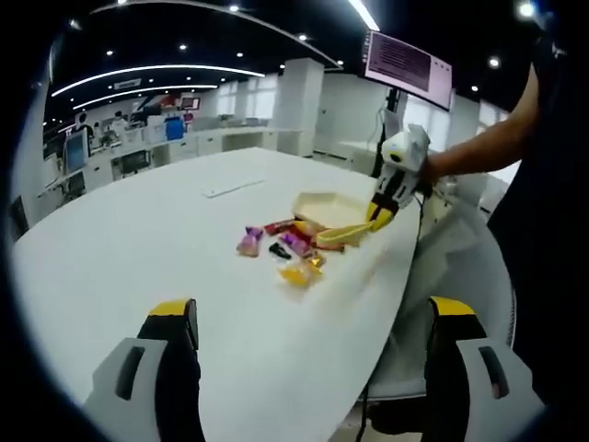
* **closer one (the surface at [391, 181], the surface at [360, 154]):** The surface at [391, 181]
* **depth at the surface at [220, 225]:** 17.1 in
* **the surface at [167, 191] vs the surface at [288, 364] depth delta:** 14.9 in
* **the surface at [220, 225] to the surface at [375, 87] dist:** 200.6 in
